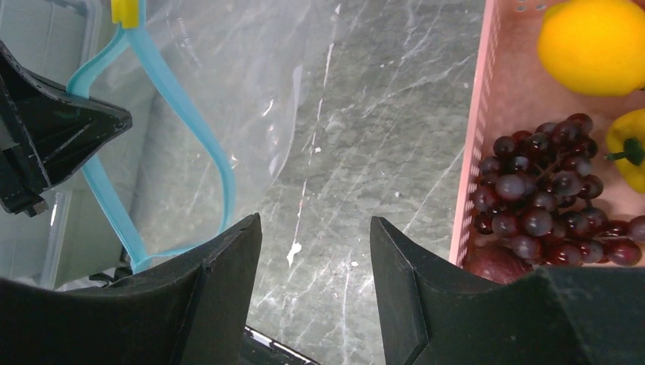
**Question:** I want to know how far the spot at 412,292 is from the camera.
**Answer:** About 0.075 meters

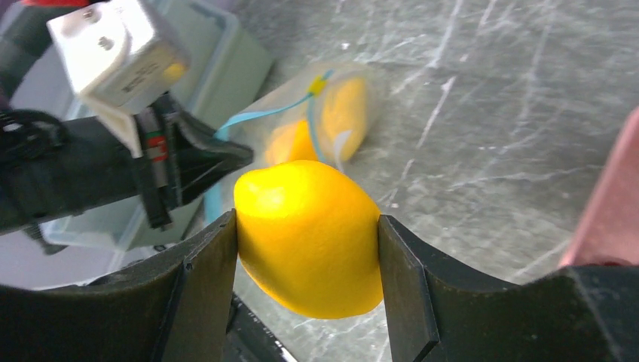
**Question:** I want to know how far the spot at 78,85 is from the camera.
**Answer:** About 0.138 meters

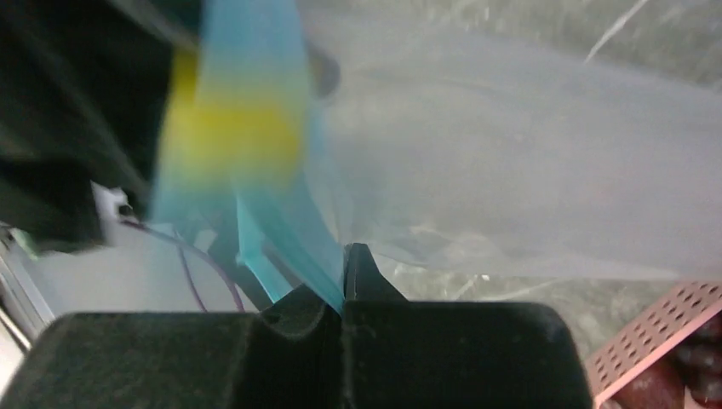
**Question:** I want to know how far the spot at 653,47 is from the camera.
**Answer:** About 0.315 meters

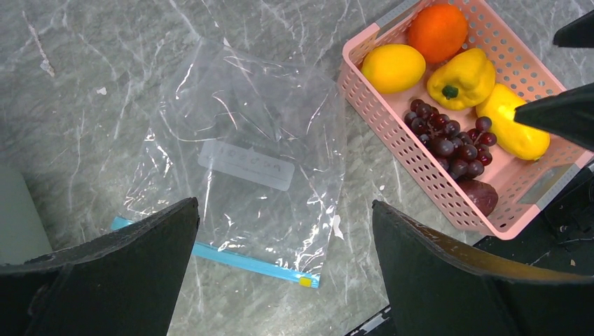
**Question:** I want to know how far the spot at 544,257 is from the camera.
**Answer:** About 0.423 meters

